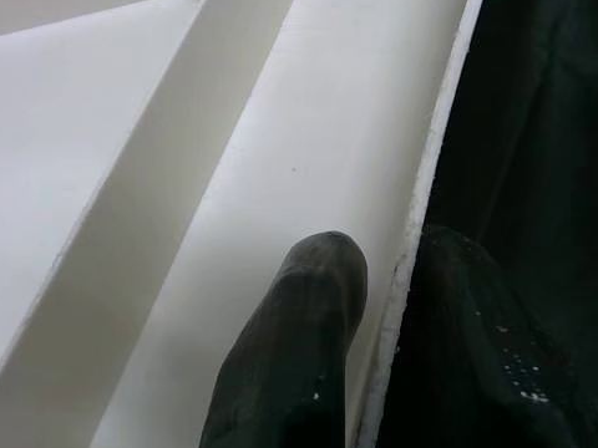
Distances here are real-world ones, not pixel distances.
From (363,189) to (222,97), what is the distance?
0.199 ft

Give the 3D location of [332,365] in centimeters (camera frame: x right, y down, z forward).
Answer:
(0.4, 1.7, 6.2)

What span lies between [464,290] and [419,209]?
0.03m

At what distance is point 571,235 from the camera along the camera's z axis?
0.12 m

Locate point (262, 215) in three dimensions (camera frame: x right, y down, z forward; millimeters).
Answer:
(-12, -3, 164)

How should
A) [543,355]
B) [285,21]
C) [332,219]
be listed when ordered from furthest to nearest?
1. [285,21]
2. [332,219]
3. [543,355]

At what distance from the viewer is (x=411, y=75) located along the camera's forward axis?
16.9cm

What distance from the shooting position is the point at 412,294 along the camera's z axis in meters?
0.08

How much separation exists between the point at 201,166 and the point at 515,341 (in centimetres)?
13.0

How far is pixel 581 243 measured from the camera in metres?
0.12

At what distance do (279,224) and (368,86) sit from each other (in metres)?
0.06

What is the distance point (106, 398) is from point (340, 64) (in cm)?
13.5

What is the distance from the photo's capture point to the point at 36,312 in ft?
0.38

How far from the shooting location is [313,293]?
0.07 metres

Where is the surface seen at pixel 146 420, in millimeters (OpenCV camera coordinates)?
(-42, 55, 143)

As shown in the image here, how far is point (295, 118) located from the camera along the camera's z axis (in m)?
0.18

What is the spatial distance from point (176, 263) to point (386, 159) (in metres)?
0.07

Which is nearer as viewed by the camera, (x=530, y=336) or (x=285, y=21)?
(x=530, y=336)

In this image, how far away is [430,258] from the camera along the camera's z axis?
3.08 inches

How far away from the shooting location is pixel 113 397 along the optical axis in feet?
0.49

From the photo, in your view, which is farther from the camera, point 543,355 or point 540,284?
point 540,284

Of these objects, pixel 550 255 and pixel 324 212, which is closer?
pixel 550 255

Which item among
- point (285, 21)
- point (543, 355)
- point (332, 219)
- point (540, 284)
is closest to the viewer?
point (543, 355)
